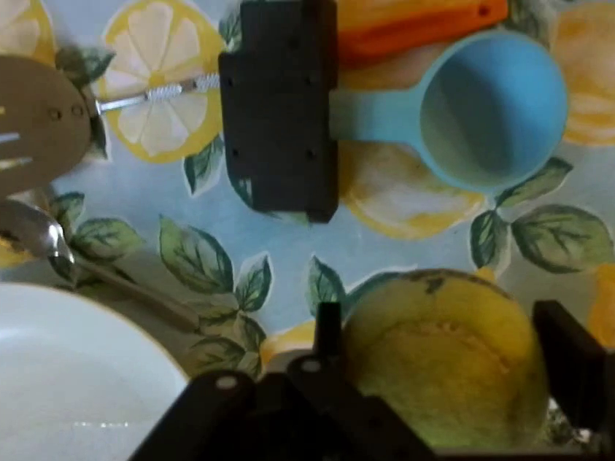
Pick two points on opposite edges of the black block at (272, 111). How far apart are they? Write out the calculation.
Actual size ≈ 4.7 cm
Edges: (222, 111), (329, 111)
Apparent size = 329 − 222 = 107 px
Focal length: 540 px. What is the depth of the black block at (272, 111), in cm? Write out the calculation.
Distance from the camera = focal length × actual size ÷ apparent size = 540 × 4.7 ÷ 107 = 23.7 cm
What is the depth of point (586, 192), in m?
0.283
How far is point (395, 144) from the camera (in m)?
0.285
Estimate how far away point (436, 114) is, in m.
0.265
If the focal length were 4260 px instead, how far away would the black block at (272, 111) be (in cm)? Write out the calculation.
Distance from the camera = focal length × actual size ÷ apparent size = 4260 × 4.7 ÷ 107 = 187.1 cm
